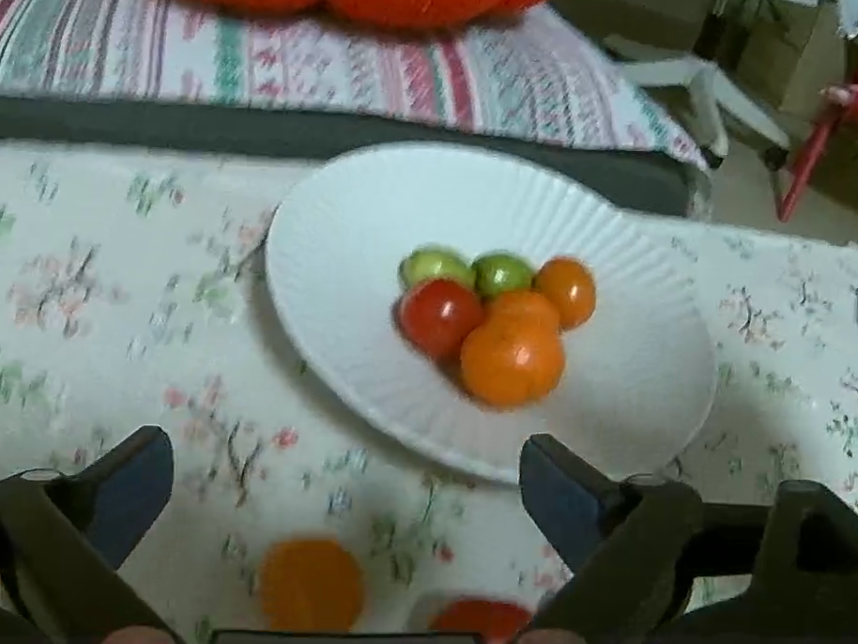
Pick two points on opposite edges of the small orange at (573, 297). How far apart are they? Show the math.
True size ≈ 3.5 cm
Edge pixels: (548, 261), (589, 318)
Size in the image = sqrt((589 - 548)^2 + (318 - 261)^2) = 70 px
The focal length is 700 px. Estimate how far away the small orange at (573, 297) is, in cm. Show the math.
Distance from the camera = focal length * true size / size in the image = 700 * 3.5 / 70 = 35.0 cm
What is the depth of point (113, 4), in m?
0.430
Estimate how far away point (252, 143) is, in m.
0.410
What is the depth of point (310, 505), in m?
0.252
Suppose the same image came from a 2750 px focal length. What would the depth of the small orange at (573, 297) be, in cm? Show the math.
Distance from the camera = focal length * true size / size in the image = 2750 * 3.5 / 70 = 137.5 cm
